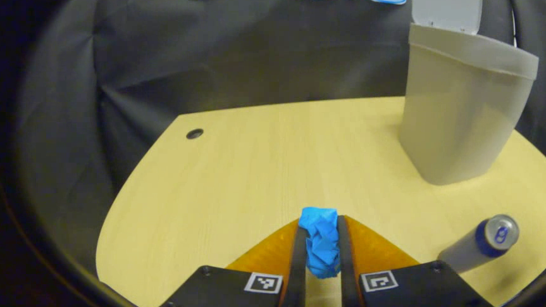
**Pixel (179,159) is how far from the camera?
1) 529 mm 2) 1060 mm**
1

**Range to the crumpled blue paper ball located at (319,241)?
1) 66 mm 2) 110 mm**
2

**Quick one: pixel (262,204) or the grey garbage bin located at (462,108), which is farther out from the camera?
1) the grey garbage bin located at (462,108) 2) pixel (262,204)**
2

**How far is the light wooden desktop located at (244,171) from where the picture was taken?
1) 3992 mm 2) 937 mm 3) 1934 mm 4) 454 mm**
4

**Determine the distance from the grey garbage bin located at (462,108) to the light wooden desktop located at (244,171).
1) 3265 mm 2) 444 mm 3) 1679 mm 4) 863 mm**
2

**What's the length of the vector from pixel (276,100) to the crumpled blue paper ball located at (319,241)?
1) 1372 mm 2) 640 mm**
2

